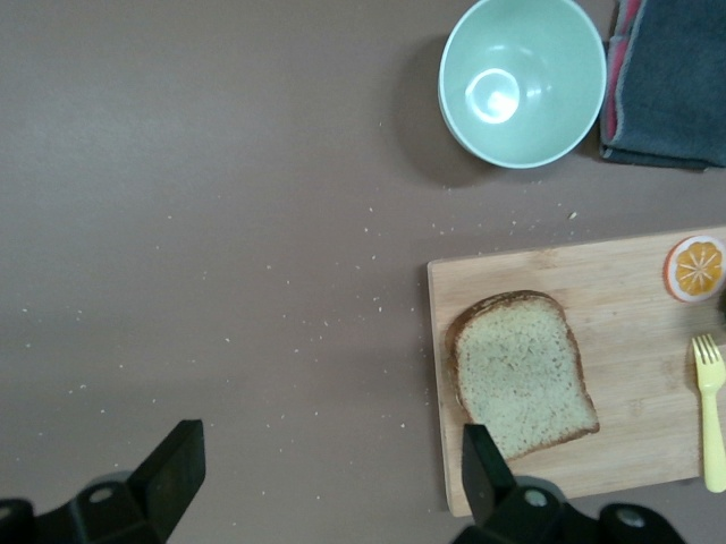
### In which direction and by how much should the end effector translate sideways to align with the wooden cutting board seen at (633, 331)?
Right 25.0 centimetres.

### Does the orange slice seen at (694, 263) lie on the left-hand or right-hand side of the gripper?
Right.

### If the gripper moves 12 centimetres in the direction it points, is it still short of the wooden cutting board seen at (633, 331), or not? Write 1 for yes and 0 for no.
1

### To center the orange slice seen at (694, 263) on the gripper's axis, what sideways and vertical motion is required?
Right 29.6 centimetres and up 4.4 centimetres.

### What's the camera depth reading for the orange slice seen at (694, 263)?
37.4 centimetres.

